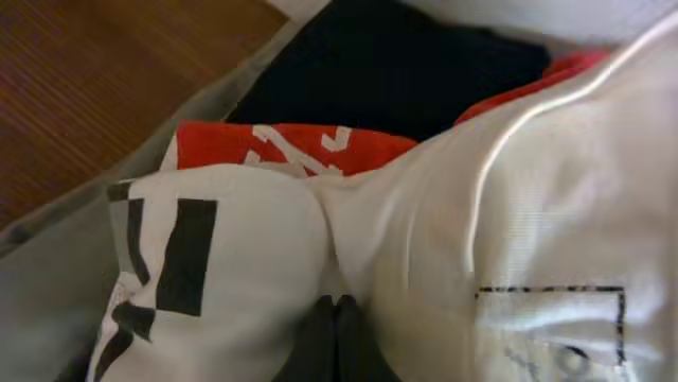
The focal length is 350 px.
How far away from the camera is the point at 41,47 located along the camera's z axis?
17.9cm

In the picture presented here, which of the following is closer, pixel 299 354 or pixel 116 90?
pixel 299 354

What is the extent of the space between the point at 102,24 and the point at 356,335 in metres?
0.221

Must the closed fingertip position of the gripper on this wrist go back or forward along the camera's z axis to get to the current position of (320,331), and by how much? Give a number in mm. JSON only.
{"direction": "back", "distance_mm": 23}

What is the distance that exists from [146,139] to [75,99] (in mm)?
41

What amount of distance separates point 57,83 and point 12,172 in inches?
1.99

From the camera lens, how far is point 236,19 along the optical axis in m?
0.215

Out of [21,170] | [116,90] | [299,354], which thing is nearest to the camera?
[299,354]

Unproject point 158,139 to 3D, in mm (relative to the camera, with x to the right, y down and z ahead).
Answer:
(-93, -27, 174)

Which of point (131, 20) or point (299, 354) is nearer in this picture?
point (299, 354)

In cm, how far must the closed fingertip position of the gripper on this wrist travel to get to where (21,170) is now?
16.6

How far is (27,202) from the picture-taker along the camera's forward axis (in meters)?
0.154

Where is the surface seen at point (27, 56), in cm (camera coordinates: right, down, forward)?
(-16.2, -7.0, 17.6)

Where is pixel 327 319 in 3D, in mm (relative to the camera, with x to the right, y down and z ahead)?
(-3, 29, 78)

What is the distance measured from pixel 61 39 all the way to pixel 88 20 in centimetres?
1.8

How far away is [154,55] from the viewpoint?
193 millimetres

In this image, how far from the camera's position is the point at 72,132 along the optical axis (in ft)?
0.555

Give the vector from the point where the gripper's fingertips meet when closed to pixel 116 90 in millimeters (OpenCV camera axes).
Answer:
(-119, -88, 86)

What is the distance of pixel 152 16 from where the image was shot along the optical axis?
0.200 metres

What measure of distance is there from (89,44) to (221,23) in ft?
0.237

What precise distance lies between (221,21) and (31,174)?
131 mm

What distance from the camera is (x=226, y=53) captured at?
204mm

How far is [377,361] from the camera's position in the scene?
0.061 m

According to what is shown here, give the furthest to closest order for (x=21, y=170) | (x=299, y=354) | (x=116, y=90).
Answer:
(x=116, y=90), (x=21, y=170), (x=299, y=354)

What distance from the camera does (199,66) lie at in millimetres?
197
